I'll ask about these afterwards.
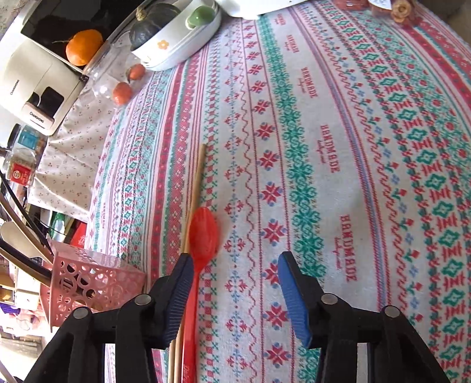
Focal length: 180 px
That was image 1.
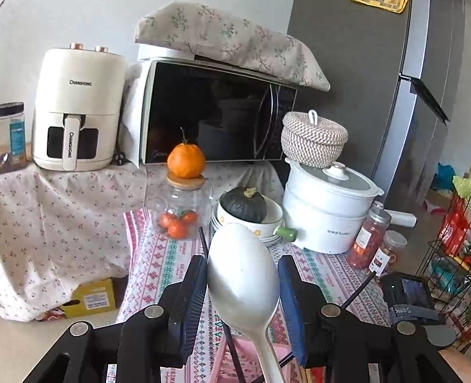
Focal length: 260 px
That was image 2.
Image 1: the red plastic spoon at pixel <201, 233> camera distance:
17 cm
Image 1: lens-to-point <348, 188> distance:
13 cm
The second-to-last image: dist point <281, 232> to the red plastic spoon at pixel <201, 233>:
7 cm
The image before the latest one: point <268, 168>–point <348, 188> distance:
6 cm
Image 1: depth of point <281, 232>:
14 cm
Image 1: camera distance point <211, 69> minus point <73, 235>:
-57 cm
